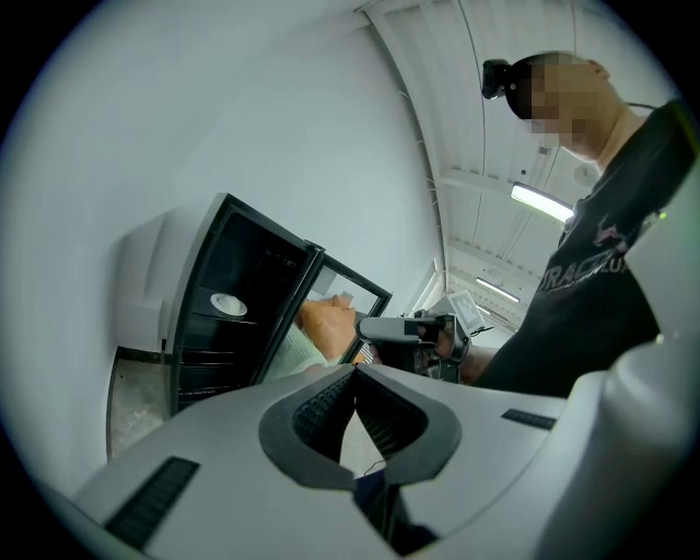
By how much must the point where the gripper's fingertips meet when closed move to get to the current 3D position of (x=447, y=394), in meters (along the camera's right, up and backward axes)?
(0.036, 0.002, 0.049)

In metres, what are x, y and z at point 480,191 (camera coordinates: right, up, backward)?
(1.702, 1.196, -1.687)

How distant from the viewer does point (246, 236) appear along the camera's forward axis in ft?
2.128

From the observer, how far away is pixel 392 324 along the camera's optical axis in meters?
0.201

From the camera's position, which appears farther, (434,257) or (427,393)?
(434,257)

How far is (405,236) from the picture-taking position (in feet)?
7.260

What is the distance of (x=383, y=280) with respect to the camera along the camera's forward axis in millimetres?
2252

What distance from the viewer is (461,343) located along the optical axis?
189 millimetres

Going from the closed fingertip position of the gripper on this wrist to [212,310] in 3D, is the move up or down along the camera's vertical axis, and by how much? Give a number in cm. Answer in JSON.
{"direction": "down", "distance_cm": 5.0}

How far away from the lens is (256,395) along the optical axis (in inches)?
2.42

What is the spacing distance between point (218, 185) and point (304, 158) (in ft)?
1.789

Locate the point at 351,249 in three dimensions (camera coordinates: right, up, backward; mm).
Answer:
(2, 311, -1552)

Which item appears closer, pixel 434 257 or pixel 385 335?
pixel 385 335

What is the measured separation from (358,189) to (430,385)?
4.920ft

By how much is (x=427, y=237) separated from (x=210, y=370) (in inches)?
129.45

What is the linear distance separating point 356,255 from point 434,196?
2.004 m

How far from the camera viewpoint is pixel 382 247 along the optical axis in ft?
6.260

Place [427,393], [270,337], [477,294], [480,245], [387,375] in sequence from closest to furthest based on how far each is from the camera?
[427,393] < [387,375] < [270,337] < [480,245] < [477,294]

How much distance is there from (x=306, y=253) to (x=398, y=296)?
2.542m

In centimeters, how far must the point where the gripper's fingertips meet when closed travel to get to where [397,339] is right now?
9.7

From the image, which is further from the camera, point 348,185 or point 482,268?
point 482,268

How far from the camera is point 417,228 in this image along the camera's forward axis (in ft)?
7.829

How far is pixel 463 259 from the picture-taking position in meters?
4.032

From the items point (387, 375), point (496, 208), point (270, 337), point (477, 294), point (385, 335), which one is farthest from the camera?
point (477, 294)

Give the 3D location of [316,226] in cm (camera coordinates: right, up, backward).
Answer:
(-25.8, 41.3, -117.6)

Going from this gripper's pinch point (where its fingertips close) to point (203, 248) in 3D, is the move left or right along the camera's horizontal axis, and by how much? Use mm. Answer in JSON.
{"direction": "left", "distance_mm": 415}

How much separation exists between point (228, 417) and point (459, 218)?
3.780 m
